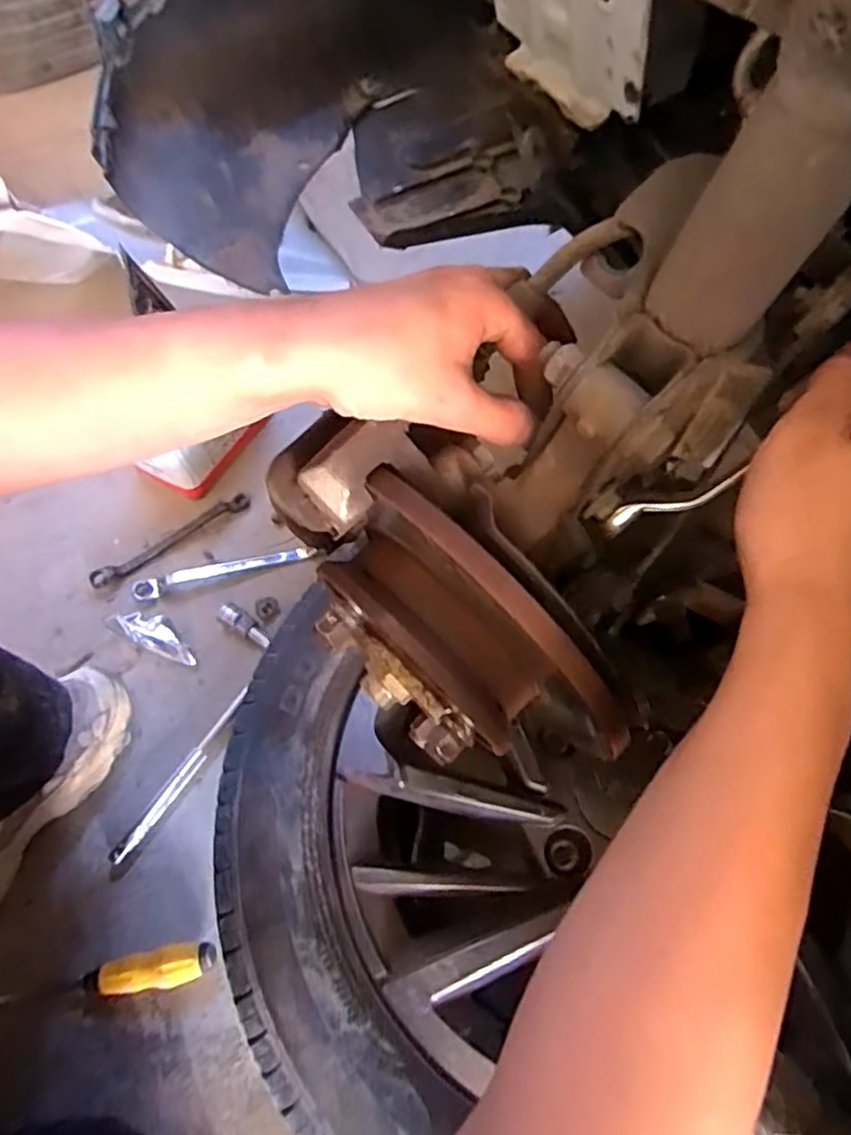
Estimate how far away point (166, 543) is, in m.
0.79
